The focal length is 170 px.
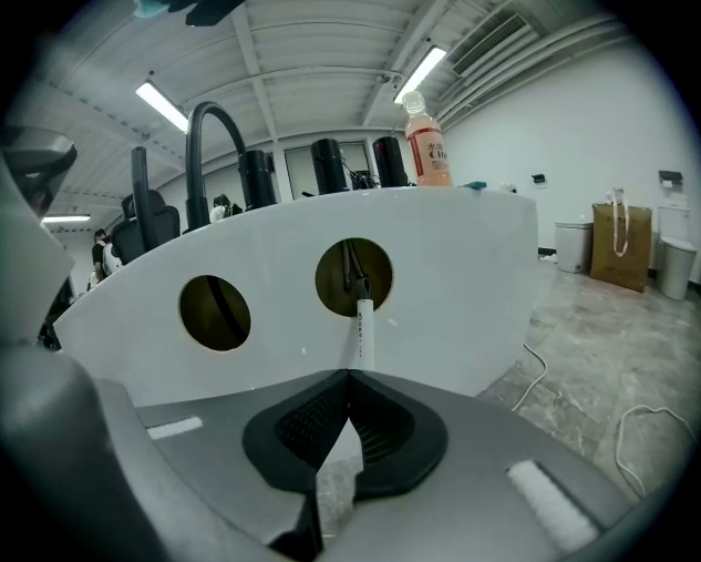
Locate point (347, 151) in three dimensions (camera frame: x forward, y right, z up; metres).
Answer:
(2.735, -0.066, 2.468)

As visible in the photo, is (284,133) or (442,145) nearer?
(442,145)

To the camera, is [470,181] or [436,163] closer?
[436,163]

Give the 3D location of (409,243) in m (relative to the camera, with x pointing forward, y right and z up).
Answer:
(0.207, 0.075, 0.049)

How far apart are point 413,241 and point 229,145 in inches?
139.94

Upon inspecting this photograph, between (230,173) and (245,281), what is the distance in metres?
3.597

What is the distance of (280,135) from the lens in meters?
2.176

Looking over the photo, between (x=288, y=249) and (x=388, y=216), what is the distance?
12.4 centimetres

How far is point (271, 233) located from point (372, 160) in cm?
343.4

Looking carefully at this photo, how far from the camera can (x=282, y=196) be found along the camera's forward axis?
2645 mm

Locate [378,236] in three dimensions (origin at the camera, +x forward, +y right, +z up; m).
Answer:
(0.196, 0.033, 0.053)

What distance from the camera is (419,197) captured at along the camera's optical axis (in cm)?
19.9

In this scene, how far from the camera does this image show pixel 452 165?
2454 millimetres

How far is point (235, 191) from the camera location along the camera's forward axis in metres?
2.477

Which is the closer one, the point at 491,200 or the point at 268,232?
the point at 268,232

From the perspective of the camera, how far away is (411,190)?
19.6 cm

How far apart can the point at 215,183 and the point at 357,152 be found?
8.958 feet

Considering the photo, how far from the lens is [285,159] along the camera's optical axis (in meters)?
2.510

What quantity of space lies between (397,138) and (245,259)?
12.844 ft

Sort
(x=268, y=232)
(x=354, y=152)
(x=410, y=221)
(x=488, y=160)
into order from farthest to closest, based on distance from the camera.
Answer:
(x=354, y=152), (x=488, y=160), (x=410, y=221), (x=268, y=232)

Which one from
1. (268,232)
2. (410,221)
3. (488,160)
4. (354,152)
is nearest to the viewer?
(268,232)

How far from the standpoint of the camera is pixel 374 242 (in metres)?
0.196

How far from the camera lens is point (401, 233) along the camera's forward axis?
0.202 meters
